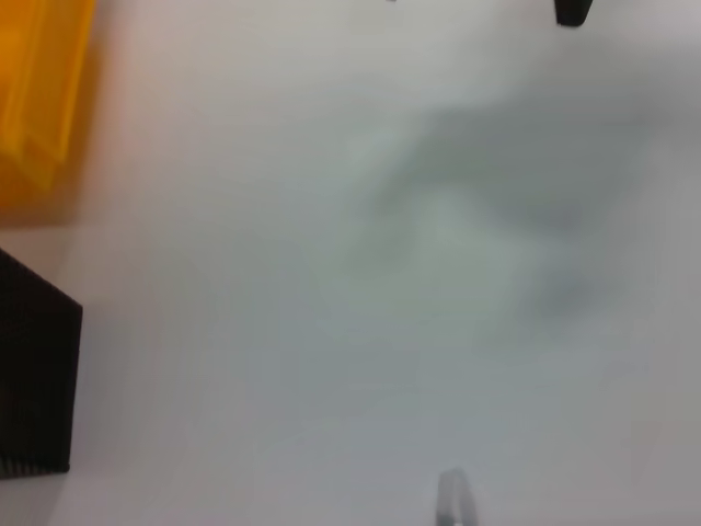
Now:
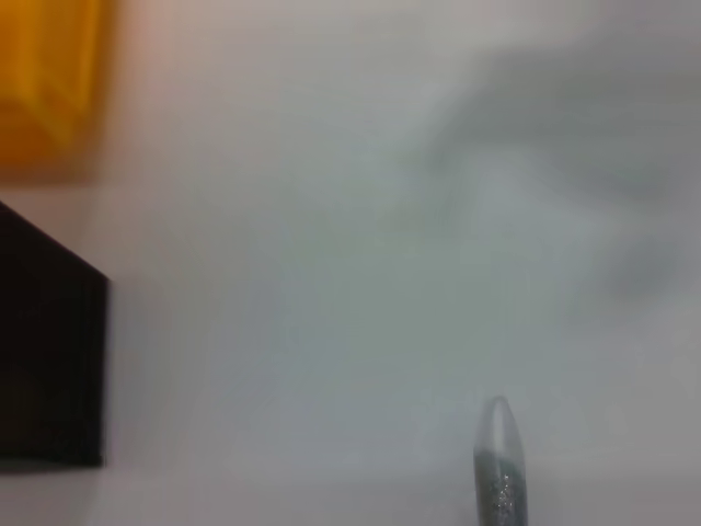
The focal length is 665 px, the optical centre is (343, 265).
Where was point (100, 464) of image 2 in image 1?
[66, 470]
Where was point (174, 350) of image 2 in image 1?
[136, 368]
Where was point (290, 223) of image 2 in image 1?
[243, 255]
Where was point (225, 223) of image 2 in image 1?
[185, 256]
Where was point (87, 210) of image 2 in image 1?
[64, 247]
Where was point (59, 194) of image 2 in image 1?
[40, 233]
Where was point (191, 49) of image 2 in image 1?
[161, 107]
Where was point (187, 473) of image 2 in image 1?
[143, 478]
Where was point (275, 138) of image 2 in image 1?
[232, 182]
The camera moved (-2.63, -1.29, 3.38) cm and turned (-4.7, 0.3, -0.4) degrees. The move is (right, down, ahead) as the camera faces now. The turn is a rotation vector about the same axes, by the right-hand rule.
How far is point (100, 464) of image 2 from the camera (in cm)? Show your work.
Match in image 1: (66, 470)
Lens distortion: small
Without the rotation = (66, 470) rotated by (4.7, -0.3, 0.4) degrees = (67, 410)
Shift in y = 410 - 464 = -54 px
Pixels from centre = 410 - 265 = 145 px
Depth = (focal length * move down - pixels from centre * move ahead) / shift = (665 * (-1.29) - 145 * 3.38) / (-54) = (-857.85 - 490.1) / (-54) = -1347.95 / (-54) = 25.0 cm
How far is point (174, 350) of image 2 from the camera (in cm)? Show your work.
Match in image 1: (136, 368)
Lens distortion: small
Without the rotation = (136, 368) rotated by (4.7, -0.3, 0.4) degrees = (134, 311)
Shift in x = 134 - 174 = -40 px
Pixels from centre = 134 - 343 = -209 px
Depth = (focal length * move right - pixels from centre * move ahead) / shift = (665 * (-2.63) - (-209) * 3.38) / (-40) = (-1748.95 - (-706.42)) / (-40) = -1042.53 / (-40) = 26.1 cm
